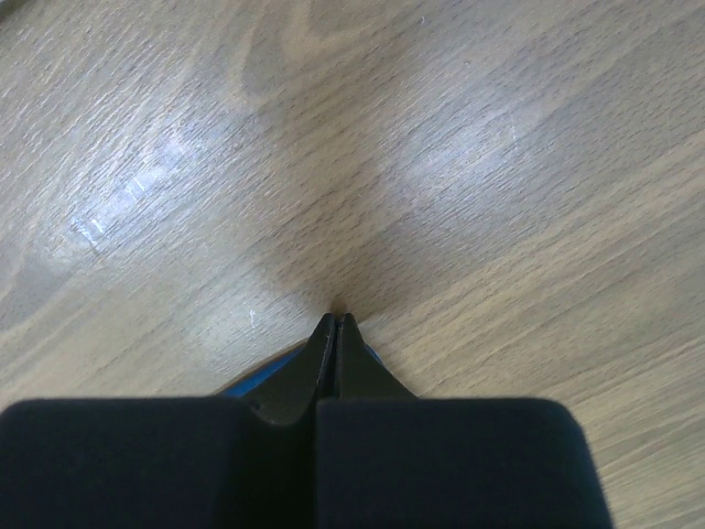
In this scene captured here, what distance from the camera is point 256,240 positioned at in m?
0.14

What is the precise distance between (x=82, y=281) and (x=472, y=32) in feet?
0.46

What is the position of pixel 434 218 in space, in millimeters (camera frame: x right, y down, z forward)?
(25, -15, 135)

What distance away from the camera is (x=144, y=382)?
0.16 metres

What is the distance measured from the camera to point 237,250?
137mm

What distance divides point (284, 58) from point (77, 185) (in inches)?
2.80

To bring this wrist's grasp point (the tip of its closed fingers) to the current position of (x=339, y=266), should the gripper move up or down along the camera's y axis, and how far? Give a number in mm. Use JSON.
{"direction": "up", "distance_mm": 20}

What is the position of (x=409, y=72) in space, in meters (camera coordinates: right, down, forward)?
(0.014, -0.052, 0.115)

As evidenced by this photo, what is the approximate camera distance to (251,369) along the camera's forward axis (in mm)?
161

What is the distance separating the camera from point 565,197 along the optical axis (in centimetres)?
13.4

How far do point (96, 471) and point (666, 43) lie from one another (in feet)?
0.49

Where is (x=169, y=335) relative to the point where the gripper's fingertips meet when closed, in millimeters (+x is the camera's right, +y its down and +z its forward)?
(-60, 5, 3)

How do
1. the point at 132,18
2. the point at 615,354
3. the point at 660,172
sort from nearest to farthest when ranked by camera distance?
the point at 132,18 → the point at 660,172 → the point at 615,354

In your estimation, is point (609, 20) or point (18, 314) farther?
point (18, 314)

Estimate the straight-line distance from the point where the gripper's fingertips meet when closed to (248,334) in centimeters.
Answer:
3.2

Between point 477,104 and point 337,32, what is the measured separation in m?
0.04

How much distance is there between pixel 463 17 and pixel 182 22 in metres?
0.07

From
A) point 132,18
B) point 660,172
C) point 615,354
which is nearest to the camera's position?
point 132,18

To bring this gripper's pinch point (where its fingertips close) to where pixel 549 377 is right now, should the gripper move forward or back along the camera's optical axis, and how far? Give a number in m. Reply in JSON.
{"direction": "forward", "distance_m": 0.020}

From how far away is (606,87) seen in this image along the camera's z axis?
0.389 ft

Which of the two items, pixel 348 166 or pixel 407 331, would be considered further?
pixel 407 331

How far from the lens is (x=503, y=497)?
3.0 centimetres

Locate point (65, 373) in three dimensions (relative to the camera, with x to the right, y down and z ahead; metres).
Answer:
(-0.107, 0.039, 0.158)

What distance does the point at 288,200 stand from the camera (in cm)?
13.0

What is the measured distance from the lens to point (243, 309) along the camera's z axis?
0.485 ft

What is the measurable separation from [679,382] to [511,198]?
115 mm
